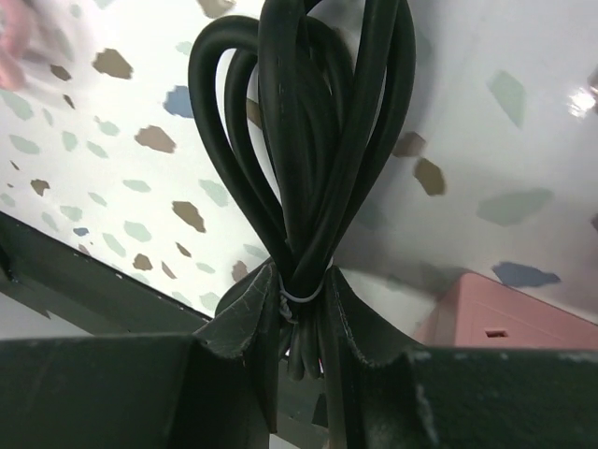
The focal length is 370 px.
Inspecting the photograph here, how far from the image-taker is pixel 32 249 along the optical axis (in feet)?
0.874

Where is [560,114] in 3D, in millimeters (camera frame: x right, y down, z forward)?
(64, -29, 92)

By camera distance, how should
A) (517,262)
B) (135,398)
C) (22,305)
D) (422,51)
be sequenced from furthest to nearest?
(22,305)
(517,262)
(422,51)
(135,398)

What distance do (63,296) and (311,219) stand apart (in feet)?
0.901

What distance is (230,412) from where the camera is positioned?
5.4 centimetres

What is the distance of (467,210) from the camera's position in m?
0.118

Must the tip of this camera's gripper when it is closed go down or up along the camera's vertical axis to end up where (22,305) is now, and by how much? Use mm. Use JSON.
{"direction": "down", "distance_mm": 55}

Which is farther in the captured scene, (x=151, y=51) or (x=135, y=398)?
(x=151, y=51)

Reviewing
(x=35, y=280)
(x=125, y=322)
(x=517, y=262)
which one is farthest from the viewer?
(x=35, y=280)

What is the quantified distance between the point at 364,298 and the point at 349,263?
2.1cm

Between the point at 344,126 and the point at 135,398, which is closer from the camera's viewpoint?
the point at 135,398

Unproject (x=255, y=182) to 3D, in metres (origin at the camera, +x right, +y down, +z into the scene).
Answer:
(-0.018, -0.016, 0.127)

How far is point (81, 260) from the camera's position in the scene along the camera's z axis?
0.806 ft

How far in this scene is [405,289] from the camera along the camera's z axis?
0.493 ft

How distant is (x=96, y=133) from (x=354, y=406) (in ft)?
0.543

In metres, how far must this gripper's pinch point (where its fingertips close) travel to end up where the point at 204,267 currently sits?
0.073

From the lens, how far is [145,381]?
3.2 centimetres

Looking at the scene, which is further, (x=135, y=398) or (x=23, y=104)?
(x=23, y=104)

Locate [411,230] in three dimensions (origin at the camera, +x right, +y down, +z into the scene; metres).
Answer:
(0.038, 0.000, 0.132)

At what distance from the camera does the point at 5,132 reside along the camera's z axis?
7.60 inches

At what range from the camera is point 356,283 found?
0.159m

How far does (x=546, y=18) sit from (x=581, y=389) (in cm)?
8.5

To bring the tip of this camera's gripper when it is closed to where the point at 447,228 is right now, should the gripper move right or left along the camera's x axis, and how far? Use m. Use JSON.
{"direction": "right", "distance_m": 0.049}

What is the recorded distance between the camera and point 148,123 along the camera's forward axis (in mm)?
149

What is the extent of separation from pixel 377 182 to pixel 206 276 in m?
0.118

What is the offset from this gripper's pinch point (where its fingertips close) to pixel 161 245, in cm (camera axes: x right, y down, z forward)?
(-7.8, -1.0, 5.2)

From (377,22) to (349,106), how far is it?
2.1 cm
